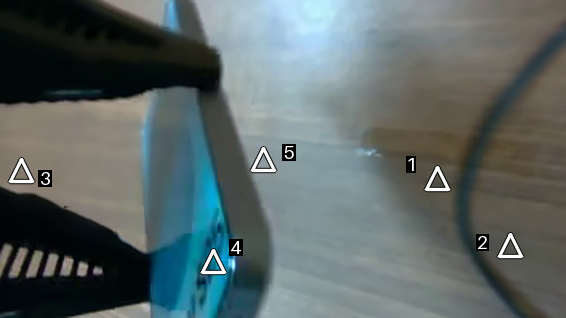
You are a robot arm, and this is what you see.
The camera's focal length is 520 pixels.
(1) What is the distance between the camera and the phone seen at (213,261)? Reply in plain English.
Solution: 3.5 inches, roughly.
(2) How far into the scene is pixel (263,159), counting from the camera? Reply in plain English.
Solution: Roughly 12.5 inches from the viewpoint.
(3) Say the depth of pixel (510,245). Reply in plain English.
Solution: The camera is 9.3 inches from pixel (510,245).
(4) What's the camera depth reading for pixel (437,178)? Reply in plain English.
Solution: 10.0 inches, roughly.
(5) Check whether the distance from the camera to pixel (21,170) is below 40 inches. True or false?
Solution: True.
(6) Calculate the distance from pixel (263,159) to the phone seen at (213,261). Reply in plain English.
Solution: It's about 9.0 inches.
